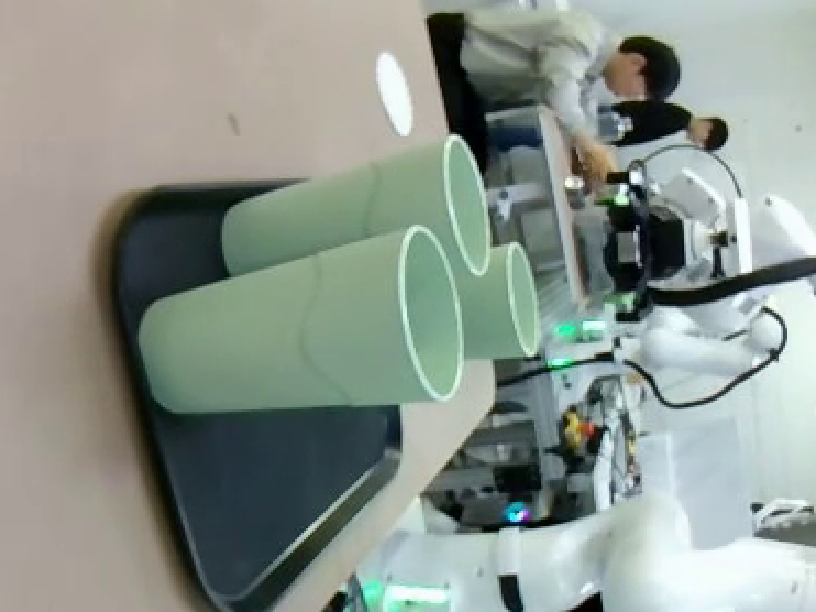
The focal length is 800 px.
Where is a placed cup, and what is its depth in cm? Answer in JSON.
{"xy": [357, 322], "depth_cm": 35.4}
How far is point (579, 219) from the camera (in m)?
2.299
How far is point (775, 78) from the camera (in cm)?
457.2
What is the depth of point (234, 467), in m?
0.490
